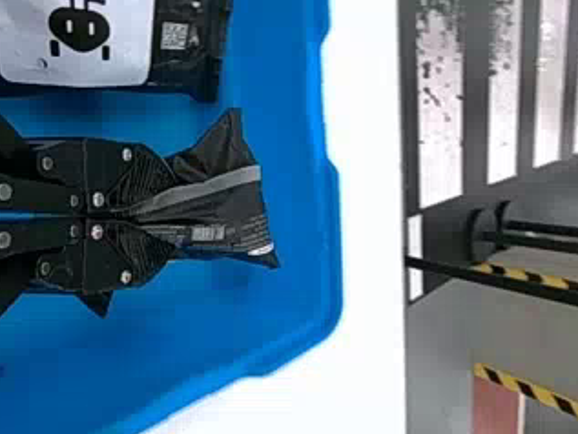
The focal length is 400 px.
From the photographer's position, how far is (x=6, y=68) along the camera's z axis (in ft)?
0.555

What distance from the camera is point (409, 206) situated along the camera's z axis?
1.787 metres

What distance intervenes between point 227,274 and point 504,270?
2.284 metres

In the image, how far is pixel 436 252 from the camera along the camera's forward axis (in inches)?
78.60

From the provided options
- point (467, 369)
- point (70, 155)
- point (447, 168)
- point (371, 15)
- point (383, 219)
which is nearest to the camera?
point (70, 155)

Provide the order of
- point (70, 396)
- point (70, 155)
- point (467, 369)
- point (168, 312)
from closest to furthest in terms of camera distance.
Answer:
point (70, 155), point (70, 396), point (168, 312), point (467, 369)

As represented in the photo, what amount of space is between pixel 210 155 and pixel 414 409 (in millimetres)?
2235

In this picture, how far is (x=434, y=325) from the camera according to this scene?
2055mm

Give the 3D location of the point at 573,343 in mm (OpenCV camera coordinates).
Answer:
(1445, 646, 1950)

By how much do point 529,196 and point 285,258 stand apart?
299.7 centimetres

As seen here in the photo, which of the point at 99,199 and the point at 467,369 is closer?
the point at 99,199

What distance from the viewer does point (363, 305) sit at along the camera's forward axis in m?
0.418

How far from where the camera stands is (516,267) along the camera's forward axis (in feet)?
7.211

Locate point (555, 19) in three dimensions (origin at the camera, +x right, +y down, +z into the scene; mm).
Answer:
(1848, -1377, 2659)

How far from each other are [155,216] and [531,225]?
265.4cm

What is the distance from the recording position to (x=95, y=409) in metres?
0.200

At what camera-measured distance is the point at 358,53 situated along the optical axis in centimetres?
36.9

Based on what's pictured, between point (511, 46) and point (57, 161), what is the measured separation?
2737mm

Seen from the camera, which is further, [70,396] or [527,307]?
[527,307]

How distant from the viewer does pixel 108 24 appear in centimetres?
17.9

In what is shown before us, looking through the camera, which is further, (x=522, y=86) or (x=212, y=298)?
(x=522, y=86)

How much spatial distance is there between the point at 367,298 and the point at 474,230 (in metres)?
2.009

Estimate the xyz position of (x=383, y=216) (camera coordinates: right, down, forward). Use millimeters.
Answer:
(102, -1, 421)
